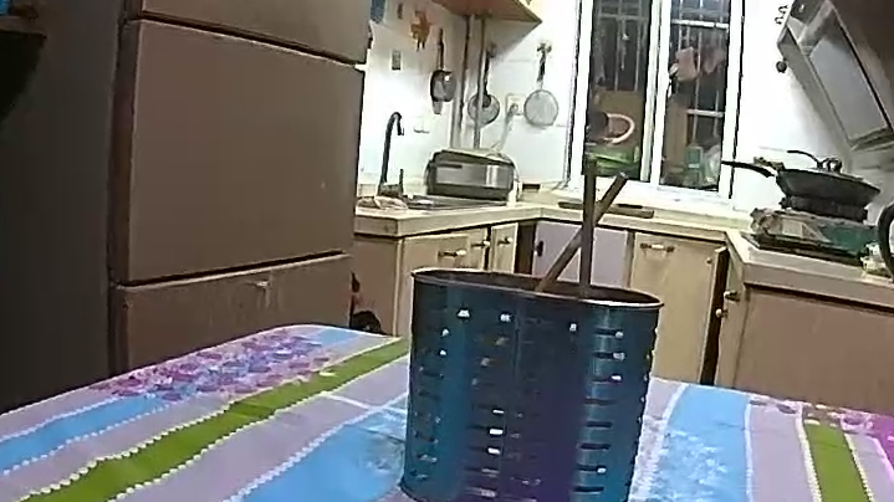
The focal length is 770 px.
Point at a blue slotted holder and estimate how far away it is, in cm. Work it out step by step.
Position in the image: (525, 408)
Endpoints: (409, 385), (642, 415)
Size in pixels = √((642 − 409)² + (415 − 385)²) = 235 px
Actual size ≈ 14.2 cm
Distance = focal length × actual size / size in pixels = 770 × 14.2 / 235 = 46.5 cm
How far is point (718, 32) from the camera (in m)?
3.187
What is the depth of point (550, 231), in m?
3.127
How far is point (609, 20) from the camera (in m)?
3.332
